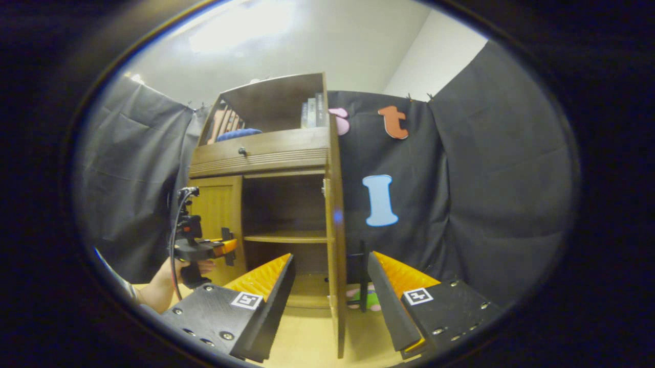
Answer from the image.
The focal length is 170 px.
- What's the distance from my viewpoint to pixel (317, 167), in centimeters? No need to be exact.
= 47
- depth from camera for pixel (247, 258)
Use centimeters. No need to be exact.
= 44
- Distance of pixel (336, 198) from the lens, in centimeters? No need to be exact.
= 50
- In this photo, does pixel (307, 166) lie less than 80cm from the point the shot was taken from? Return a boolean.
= true
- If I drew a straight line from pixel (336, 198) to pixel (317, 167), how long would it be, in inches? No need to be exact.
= 5
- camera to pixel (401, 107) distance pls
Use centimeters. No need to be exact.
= 98
